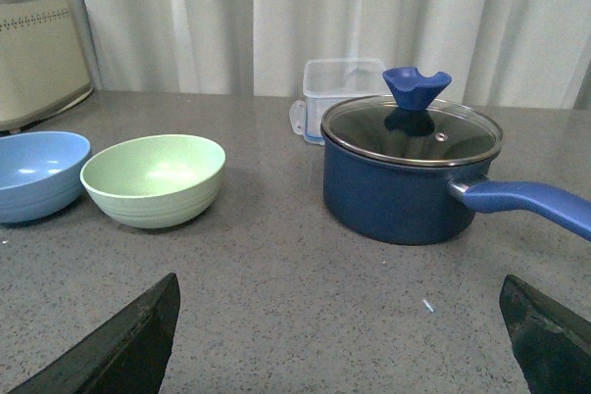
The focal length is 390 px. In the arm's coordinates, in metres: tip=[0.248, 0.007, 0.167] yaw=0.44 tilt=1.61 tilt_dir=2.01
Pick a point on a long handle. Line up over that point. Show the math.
Long handle: pixel (486, 196)
Where the gripper would land: below the image
Error right in the image: about 0.127 m
Error up in the image: about 0.173 m
Image right, in the arm's axes = (cos(yaw), sin(yaw)) = (cos(0.44), sin(0.44)) = (0.905, 0.426)
Image up, in the arm's axes = (-sin(yaw), cos(yaw)) = (-0.426, 0.905)
Move = error right * image right + error up * image up = 0.127 * (0.905, 0.426) + 0.173 * (-0.426, 0.905) = (0.041, 0.211) m
Target = tip + move = (0.248, 0.007) + (0.041, 0.211) = (0.289, 0.218) m
Length of the move = sqrt(0.041^2 + 0.211^2) = 0.215 m
Lined up before moving (within 0.02 m)? 0.215 >= 0.02, so no
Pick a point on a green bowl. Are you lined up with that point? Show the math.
Green bowl: pixel (157, 181)
Where the gripper would land: below the image
Error right in the image: about -0.171 m
Error up in the image: about 0.315 m
Image right, in the arm's axes = (cos(yaw), sin(yaw)) = (cos(0.44), sin(0.44)) = (0.905, 0.426)
Image up, in the arm's axes = (-sin(yaw), cos(yaw)) = (-0.426, 0.905)
Move = error right * image right + error up * image up = -0.171 * (0.905, 0.426) + 0.315 * (-0.426, 0.905) = (-0.289, 0.212) m
Target = tip + move = (0.248, 0.007) + (-0.289, 0.212) = (-0.041, 0.219) m
Length of the move = sqrt((-0.289)^2 + 0.212^2) = 0.358 m
Lined up (within 0.02 m)? 0.358 >= 0.02, so no
